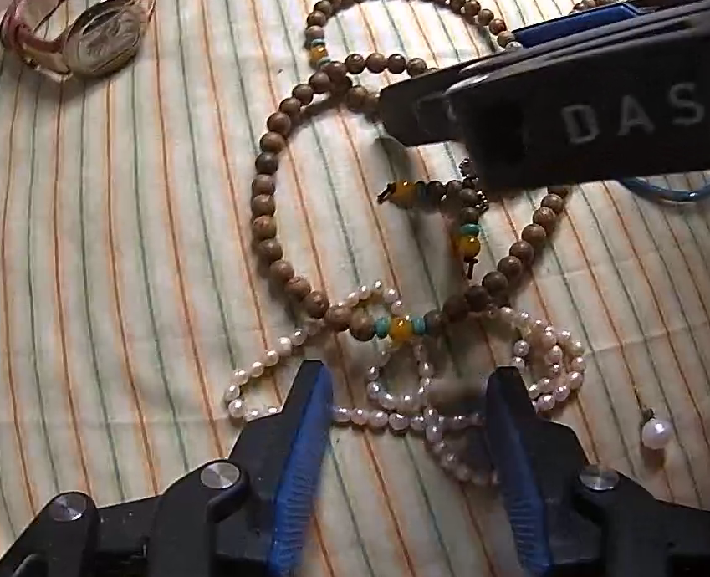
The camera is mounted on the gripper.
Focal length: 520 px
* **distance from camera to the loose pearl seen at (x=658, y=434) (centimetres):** 11.8
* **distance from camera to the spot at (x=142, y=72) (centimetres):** 14.9
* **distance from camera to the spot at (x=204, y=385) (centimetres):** 12.1
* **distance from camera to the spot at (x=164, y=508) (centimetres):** 7.4
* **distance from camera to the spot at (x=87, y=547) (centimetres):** 6.5
